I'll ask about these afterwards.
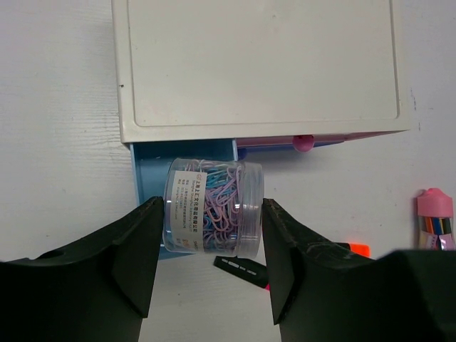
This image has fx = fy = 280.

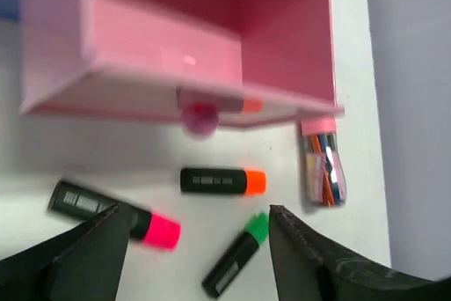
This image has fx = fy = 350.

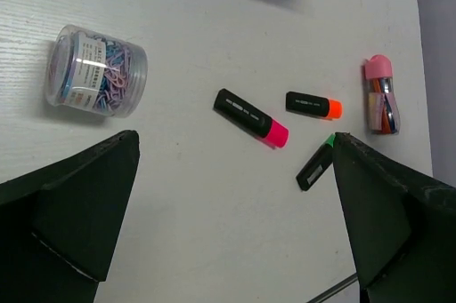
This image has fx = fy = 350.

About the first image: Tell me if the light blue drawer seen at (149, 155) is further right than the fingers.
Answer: no
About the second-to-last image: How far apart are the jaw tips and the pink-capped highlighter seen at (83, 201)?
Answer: 11.9 centimetres
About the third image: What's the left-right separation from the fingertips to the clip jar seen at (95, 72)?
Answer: left 9.5 centimetres
